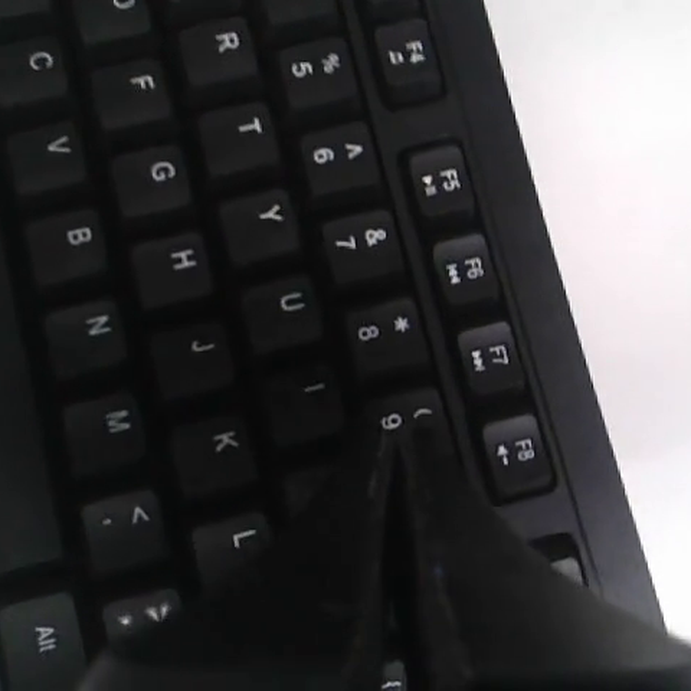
Tell me the sideways distance I'd have to cover to line up with the keyboard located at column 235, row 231. Write numbers in words.
left: three centimetres
